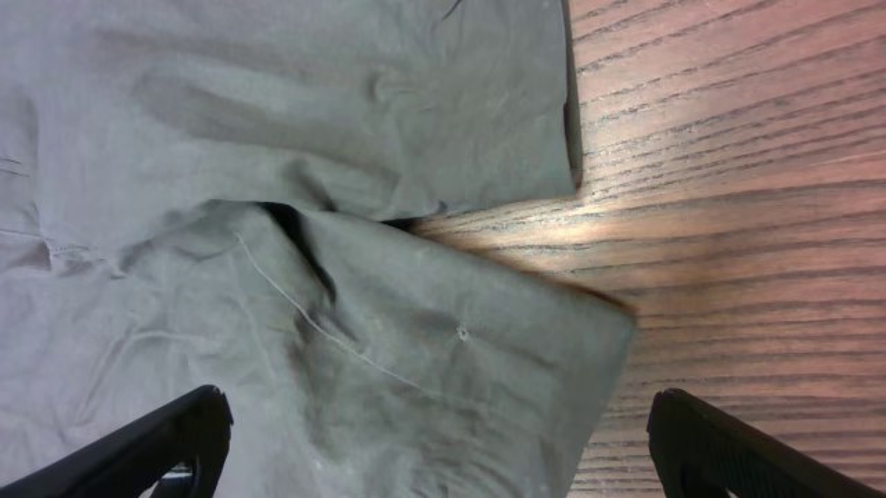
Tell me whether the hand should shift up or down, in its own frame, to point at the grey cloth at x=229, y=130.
up

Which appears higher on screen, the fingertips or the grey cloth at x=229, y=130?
the grey cloth at x=229, y=130

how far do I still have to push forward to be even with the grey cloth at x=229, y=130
about 13.5cm

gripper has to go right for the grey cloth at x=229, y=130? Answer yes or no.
no

